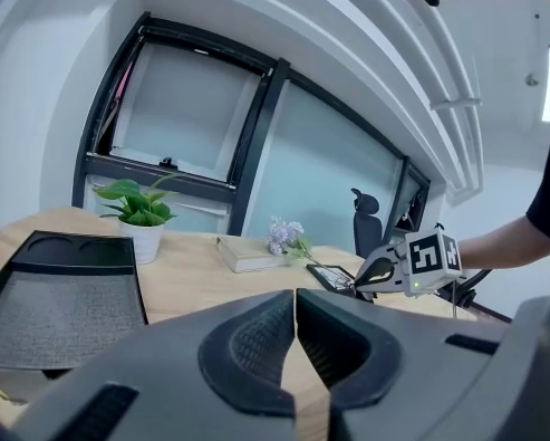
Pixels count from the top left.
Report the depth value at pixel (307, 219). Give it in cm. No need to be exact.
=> 130
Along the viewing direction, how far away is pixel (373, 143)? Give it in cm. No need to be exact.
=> 139
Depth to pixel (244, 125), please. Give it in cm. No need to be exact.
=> 93
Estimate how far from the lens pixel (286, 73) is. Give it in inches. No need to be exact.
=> 32
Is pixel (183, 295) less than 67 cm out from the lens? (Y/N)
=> Y
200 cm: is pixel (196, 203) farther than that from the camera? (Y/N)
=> N
